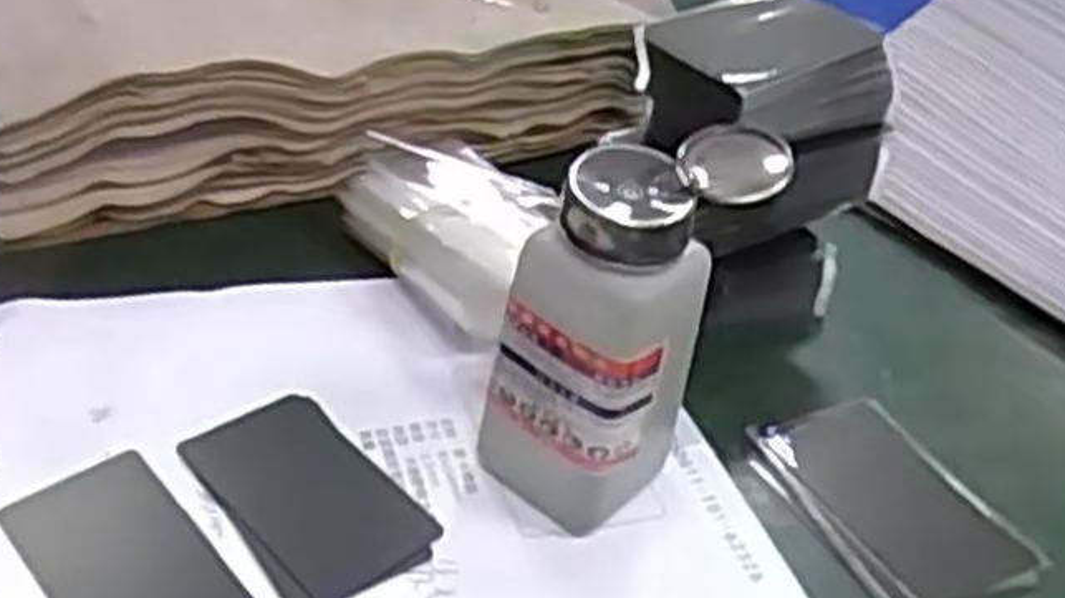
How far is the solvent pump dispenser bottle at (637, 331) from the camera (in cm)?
42.2
